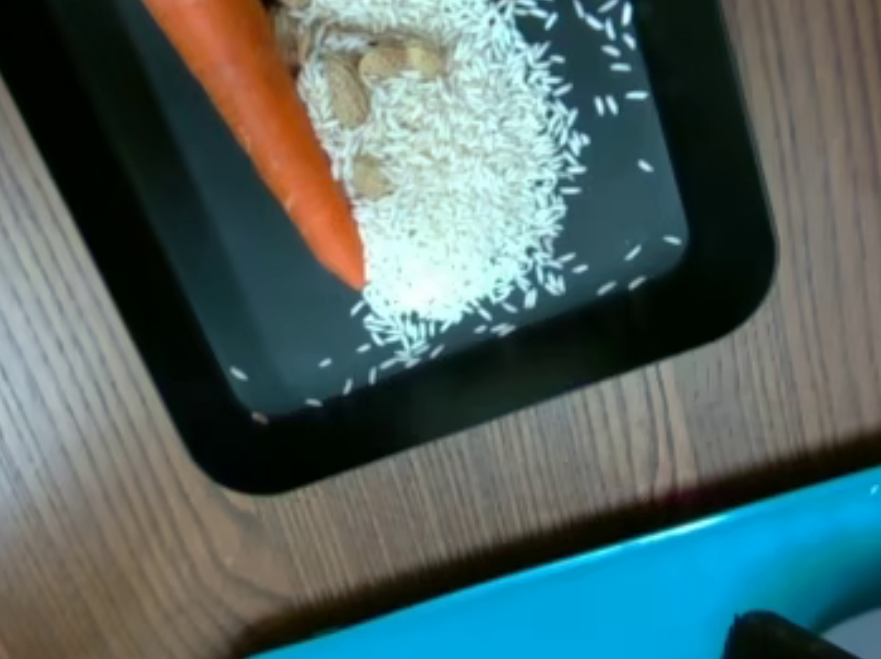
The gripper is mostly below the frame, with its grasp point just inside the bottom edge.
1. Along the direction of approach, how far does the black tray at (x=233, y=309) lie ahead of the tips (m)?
0.191 m
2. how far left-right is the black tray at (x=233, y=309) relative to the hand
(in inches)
1.4 in left
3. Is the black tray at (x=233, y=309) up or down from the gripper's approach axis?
down
